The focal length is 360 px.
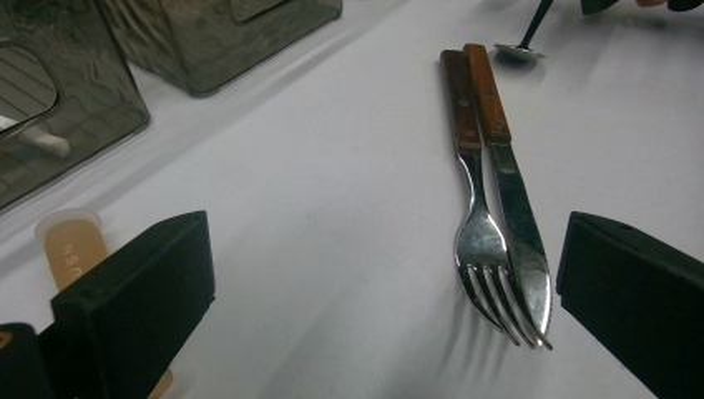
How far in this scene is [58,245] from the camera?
130 millimetres

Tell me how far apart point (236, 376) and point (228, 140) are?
12.0cm

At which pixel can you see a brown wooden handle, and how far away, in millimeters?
[465,125], 197 millimeters

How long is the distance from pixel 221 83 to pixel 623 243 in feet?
0.707

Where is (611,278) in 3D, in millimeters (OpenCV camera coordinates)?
(52, 16, 72)

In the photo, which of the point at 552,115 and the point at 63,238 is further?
the point at 552,115

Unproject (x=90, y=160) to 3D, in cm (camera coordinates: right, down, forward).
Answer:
(-13.1, -2.0, 17.9)

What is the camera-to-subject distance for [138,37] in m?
0.206

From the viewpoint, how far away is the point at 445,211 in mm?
172

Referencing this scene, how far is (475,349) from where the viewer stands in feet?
0.434

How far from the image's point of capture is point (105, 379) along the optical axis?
54 mm

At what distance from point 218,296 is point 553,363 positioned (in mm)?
128

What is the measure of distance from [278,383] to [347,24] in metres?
0.260

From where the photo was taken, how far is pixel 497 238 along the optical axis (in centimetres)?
15.9

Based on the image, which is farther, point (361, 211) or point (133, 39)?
point (133, 39)

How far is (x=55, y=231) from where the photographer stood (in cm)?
13.5

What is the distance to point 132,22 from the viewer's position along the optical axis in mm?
200

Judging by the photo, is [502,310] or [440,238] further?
[440,238]
